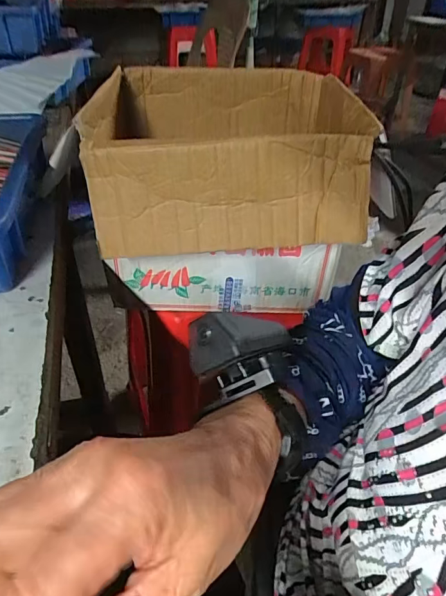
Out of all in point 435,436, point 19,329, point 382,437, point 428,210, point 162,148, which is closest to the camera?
point 435,436

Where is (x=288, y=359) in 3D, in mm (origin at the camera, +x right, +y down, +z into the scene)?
(43, 40, 276)

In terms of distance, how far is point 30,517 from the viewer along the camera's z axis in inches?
5.39

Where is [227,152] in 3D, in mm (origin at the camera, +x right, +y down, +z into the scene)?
(4, -138, 400)

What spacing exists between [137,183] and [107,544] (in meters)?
0.347

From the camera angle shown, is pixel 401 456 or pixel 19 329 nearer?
pixel 401 456

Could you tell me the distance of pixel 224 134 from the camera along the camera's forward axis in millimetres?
682

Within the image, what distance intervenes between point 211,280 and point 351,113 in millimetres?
253

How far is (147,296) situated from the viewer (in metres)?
0.544

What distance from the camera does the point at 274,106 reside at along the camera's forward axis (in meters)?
0.628

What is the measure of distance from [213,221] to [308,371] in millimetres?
213

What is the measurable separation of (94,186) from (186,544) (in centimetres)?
35.2

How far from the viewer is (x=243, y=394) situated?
0.228m

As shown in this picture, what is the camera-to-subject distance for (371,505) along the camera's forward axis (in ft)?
0.749

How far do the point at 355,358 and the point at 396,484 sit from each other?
11.8cm

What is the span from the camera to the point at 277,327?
10.35 inches

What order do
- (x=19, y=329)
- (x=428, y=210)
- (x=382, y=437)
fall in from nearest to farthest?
(x=382, y=437), (x=428, y=210), (x=19, y=329)

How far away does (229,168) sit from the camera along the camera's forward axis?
0.409 m

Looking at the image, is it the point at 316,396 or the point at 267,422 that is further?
the point at 316,396

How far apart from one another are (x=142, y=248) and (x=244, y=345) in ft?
0.821

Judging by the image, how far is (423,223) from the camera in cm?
24.9

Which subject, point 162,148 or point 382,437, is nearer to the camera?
point 382,437

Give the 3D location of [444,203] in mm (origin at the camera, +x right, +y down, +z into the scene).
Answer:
(128, -54, 243)
